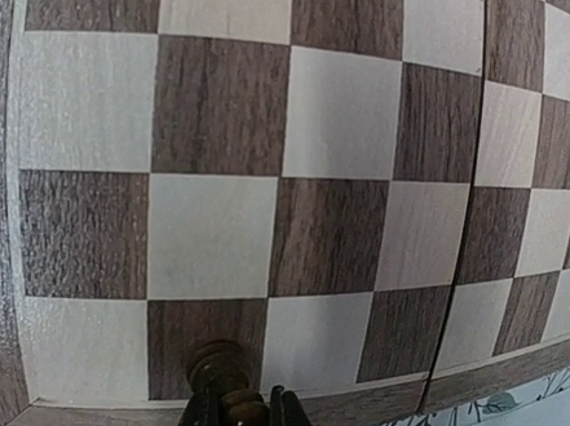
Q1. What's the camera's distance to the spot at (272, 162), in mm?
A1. 100

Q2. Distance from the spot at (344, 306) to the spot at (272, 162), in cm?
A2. 4.4

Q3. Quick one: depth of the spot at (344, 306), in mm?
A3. 116

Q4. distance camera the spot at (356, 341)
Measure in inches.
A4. 4.8

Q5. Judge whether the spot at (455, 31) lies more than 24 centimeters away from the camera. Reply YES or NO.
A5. NO

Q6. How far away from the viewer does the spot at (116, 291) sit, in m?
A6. 0.097

